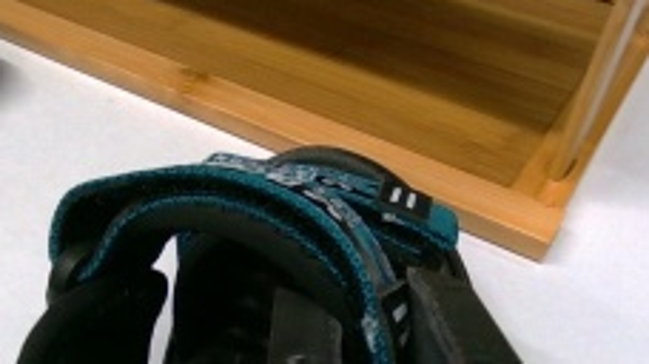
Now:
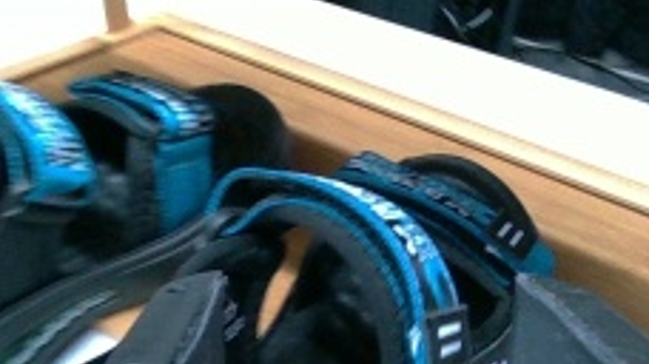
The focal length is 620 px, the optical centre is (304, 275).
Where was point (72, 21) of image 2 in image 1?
out of view
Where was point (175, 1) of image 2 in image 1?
out of view
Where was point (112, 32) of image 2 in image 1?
out of view
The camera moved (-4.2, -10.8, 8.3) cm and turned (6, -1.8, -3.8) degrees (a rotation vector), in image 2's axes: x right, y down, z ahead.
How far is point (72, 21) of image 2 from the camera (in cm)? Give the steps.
In image 1: out of view, so can't triangulate
Depth ≈ 44.6 cm
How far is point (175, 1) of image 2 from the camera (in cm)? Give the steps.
In image 1: out of view, so can't triangulate
Depth ≈ 49.3 cm
